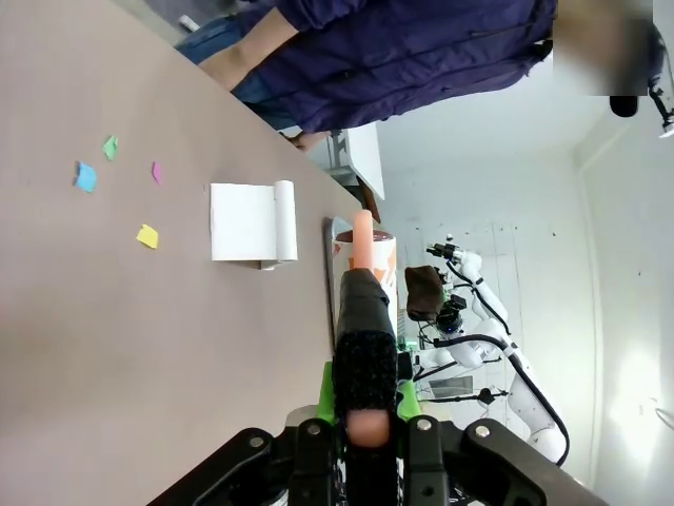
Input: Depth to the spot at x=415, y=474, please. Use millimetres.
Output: 81 mm.
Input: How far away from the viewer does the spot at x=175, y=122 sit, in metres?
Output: 0.409 m.
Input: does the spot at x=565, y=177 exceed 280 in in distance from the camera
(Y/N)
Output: N.
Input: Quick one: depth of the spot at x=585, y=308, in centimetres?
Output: 323.1 cm.
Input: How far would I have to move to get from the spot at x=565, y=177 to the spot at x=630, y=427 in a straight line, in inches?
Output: 99.4 in.
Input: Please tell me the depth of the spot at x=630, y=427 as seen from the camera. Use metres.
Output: 2.373 m.
